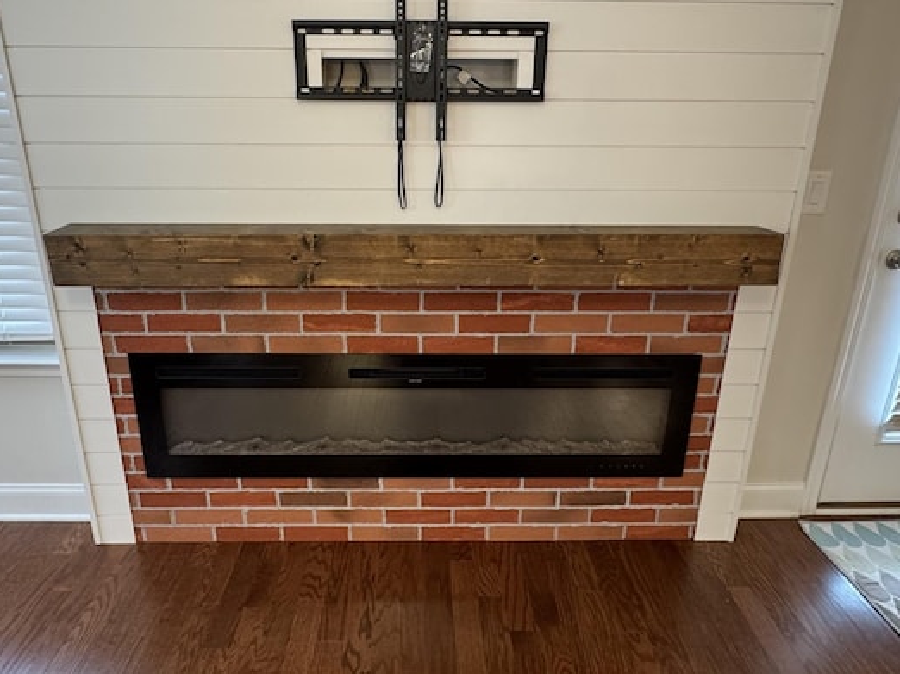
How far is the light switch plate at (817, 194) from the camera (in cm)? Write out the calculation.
Edges: (821, 170), (812, 214)
Physical span ≈ 13.8 cm
Apparent span = √((821 − 812)² + (214 − 170)²) = 45 px
Focal length ≈ 630 px
Depth = focal length × physical span ÷ apparent span = 630 × 13.8 ÷ 45 = 193.2 cm
